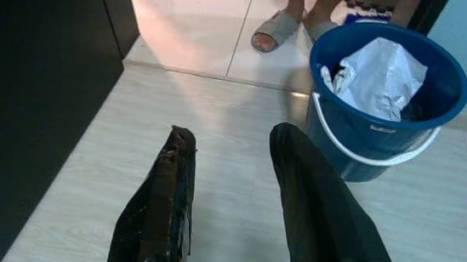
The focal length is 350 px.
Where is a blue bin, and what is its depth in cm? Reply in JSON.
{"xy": [361, 145], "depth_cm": 66.5}
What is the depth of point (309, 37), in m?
1.154
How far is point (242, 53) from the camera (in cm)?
112.3
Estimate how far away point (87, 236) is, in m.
0.788
